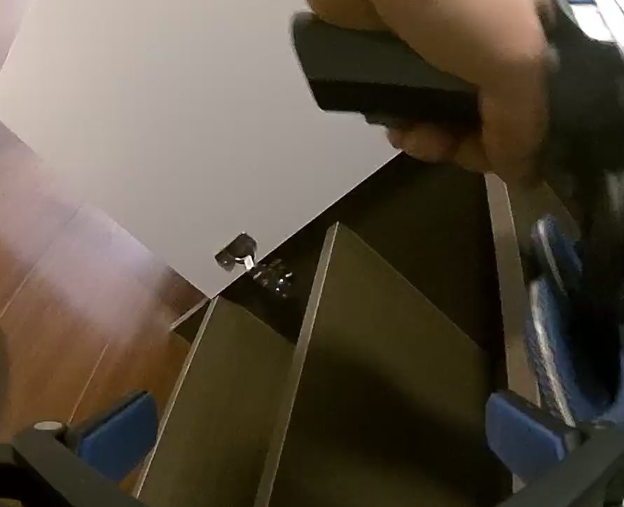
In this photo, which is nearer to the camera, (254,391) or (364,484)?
(364,484)

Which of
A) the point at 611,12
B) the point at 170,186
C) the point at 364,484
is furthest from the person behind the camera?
the point at 170,186

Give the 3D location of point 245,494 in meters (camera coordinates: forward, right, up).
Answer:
(0.536, -0.077, -0.271)

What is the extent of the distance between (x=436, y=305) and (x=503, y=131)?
0.458 meters

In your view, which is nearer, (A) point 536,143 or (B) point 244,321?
(A) point 536,143

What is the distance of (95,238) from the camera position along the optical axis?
0.744 m

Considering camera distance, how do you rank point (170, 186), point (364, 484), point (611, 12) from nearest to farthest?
point (611, 12), point (364, 484), point (170, 186)

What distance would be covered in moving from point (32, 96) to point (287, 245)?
34.8 centimetres

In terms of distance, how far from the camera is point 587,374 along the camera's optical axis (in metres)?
0.223

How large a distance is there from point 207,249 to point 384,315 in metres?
0.230

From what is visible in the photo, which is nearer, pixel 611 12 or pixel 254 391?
pixel 611 12

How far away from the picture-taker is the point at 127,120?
20.21 inches

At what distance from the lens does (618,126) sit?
151 millimetres

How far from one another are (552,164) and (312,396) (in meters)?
0.294

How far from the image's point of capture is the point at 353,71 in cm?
17.5

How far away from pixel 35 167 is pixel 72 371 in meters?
0.326

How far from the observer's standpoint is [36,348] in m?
0.597

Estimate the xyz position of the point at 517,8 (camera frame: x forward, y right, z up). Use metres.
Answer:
(0.147, 0.067, 0.082)

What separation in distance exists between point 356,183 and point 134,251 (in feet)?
1.406

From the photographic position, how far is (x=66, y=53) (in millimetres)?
467

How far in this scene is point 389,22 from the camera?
163mm

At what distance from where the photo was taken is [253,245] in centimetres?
59.7

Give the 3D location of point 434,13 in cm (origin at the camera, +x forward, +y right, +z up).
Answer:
(15.0, 3.8, 7.7)
